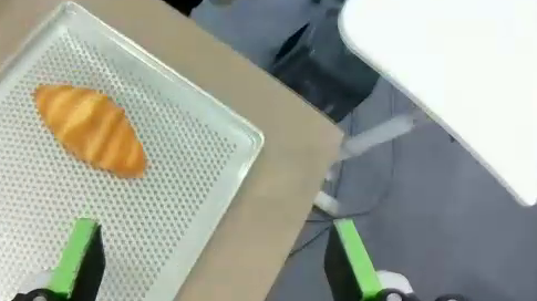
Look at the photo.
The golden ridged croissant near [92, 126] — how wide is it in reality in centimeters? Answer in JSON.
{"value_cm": 6.9}

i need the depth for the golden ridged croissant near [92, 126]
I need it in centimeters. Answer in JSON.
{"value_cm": 39.3}

